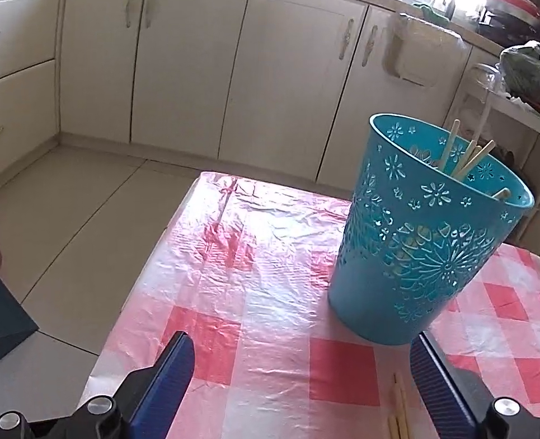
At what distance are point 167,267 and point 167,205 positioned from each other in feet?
2.836

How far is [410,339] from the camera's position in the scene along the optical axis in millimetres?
265

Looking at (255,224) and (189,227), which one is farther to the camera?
(255,224)

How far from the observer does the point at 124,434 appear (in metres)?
0.065

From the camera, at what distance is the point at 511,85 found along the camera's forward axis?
2.465ft

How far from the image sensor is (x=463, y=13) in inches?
50.23

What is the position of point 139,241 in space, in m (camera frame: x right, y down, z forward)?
(-0.376, 0.057, 0.943)

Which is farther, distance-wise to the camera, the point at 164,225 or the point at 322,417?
the point at 164,225

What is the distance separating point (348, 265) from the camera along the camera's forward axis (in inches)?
10.14

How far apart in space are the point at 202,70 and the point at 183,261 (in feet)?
3.194

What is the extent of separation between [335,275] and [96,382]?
0.204m

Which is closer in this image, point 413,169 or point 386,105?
point 413,169

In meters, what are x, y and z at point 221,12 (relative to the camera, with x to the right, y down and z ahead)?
(-0.167, -0.670, 0.965)

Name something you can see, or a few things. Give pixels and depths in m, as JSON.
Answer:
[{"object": "red-and-white checked plastic tablecloth", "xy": [281, 386], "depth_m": 0.217}, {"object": "turquoise perforated plastic basket", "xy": [420, 240], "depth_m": 0.200}]

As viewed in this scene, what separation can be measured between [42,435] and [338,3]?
1143 mm

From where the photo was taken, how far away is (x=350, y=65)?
100.8 centimetres

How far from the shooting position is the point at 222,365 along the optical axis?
0.728ft

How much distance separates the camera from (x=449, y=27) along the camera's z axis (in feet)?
2.824
